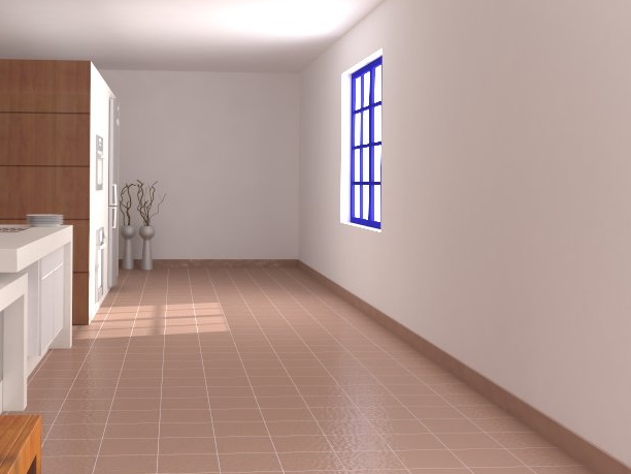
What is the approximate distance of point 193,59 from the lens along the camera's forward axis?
10.4 meters

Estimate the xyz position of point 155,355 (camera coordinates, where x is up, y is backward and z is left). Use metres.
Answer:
(-0.74, -5.72, 1.01)

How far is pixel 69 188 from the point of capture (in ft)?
22.3

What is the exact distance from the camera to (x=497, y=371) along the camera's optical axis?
466 centimetres

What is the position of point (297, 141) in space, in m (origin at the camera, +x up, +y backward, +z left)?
(1.23, -11.77, 0.23)

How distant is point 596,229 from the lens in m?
3.58

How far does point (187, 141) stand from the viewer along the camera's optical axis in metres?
11.6

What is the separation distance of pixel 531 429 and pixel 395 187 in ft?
9.21

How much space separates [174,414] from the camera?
14.1ft

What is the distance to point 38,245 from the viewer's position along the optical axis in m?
4.45

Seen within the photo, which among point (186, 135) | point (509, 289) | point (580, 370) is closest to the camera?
point (580, 370)

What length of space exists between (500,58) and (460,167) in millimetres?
821

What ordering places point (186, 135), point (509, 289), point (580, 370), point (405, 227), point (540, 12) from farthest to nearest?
1. point (186, 135)
2. point (405, 227)
3. point (509, 289)
4. point (540, 12)
5. point (580, 370)

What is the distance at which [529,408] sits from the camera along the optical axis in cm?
423

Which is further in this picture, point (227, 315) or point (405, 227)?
point (227, 315)

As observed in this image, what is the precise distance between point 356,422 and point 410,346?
2.05 metres

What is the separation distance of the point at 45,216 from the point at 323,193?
460 cm

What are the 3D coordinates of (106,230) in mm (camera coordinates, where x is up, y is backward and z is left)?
(57, -8617, 1990)

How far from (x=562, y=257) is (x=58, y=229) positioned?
2.96 meters

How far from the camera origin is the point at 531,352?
4.23m

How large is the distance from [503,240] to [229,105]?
7.53 meters

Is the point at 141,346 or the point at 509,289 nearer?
the point at 509,289

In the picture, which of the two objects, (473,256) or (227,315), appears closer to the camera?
(473,256)
